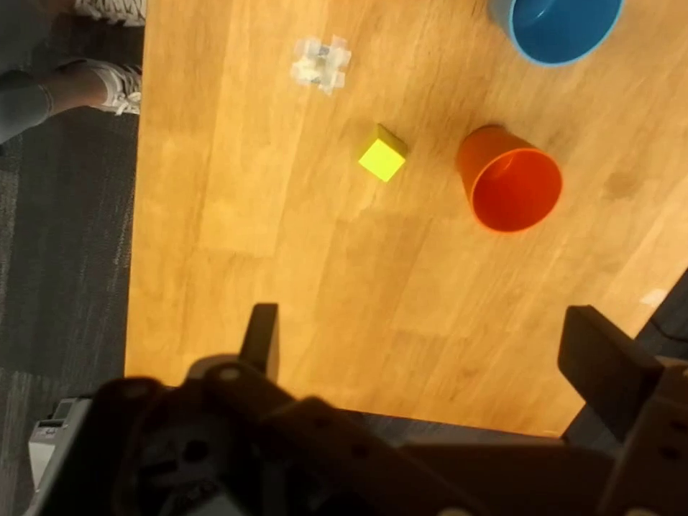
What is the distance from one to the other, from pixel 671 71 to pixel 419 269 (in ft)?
0.947

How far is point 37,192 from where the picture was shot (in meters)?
1.271

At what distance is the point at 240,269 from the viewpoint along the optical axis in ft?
1.845

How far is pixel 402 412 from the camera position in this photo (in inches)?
27.87

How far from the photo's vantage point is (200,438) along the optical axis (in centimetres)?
11.2

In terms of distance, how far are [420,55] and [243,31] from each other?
150 millimetres

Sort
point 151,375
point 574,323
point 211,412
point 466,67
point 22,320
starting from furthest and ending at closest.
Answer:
point 22,320
point 151,375
point 466,67
point 574,323
point 211,412

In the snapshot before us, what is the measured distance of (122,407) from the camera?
3.90 inches

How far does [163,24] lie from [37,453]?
1.563 metres

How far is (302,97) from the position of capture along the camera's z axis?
0.467 metres

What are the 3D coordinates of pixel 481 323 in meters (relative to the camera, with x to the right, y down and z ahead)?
(0.161, 0.077, 0.628)

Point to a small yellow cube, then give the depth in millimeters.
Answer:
[383, 156], 472 millimeters

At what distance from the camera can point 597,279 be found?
60.3 centimetres

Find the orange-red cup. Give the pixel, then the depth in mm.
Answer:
[508,182], 505 mm

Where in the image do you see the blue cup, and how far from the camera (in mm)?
(558,28), 416 mm

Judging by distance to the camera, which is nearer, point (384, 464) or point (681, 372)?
point (384, 464)

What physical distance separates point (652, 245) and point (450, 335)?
0.235 metres

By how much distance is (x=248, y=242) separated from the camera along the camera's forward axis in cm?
54.5

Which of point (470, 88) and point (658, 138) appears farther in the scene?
point (658, 138)

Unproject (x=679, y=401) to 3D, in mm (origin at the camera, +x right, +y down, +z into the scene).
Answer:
(63, 27, 103)
